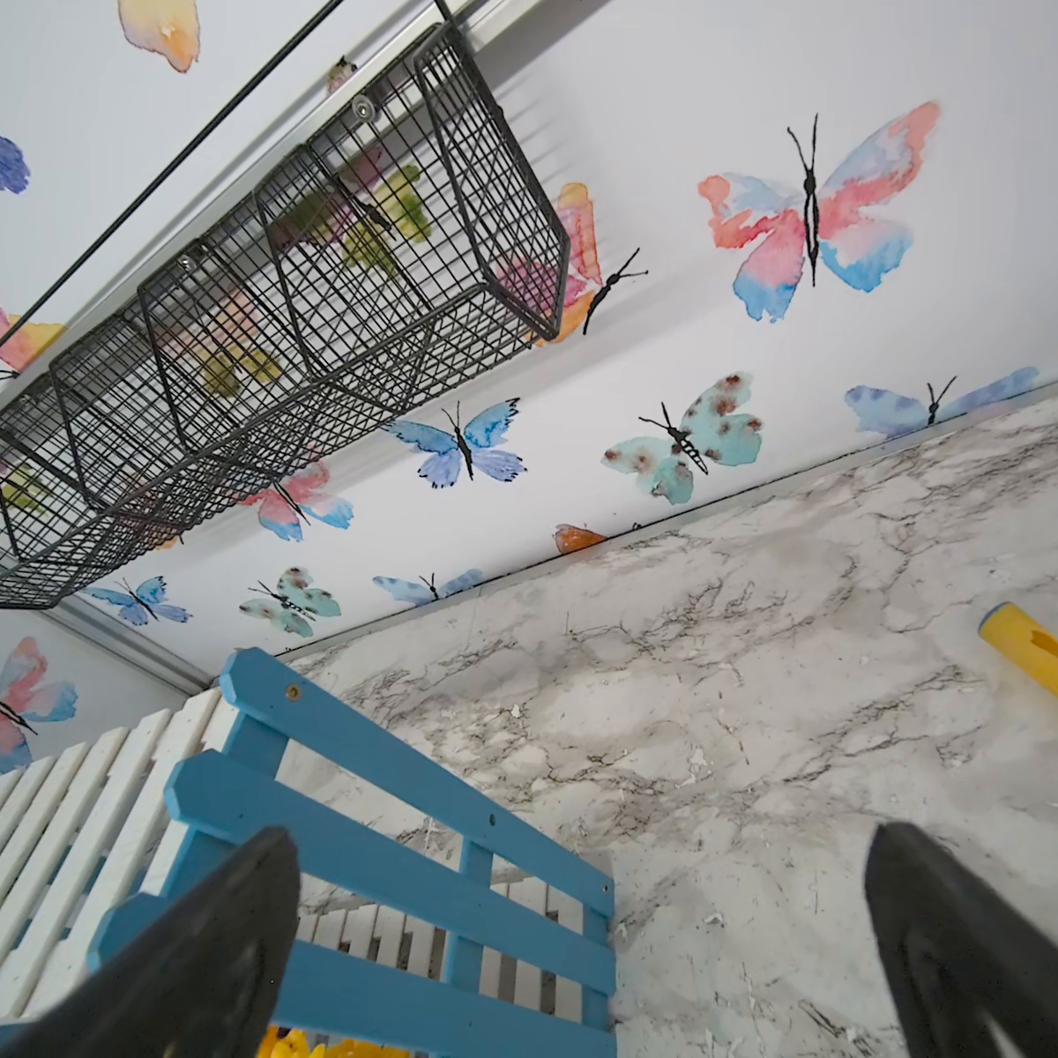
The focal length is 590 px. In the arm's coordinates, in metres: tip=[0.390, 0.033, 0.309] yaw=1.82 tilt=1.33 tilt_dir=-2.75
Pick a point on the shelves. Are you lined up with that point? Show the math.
Shelves: pixel (19, 852)
Where the gripper would land if it went straight down: below the picture
Gap right in the picture ≈ -0.280 m
Gap up in the picture ≈ 0.060 m
Picture right, in the arm's axes = (cos(yaw), sin(yaw)) = (cos(1.82), sin(1.82)) = (-0.247, 0.969)
Picture up, in the arm's axes = (-sin(yaw), cos(yaw)) = (-0.969, -0.247)
Move = gap right × picture right + gap up × picture up = -0.280 × (-0.247, 0.969) + 0.060 × (-0.969, -0.247) = (0.011, -0.286) m
New position = tip + move = (0.390, 0.033) + (0.011, -0.286) = (0.401, -0.253) m
Length of the move = √(0.011² + (-0.286)²) = 0.286 m
Lined up (within 0.02 m)? 0.286 ≥ 0.02, so no
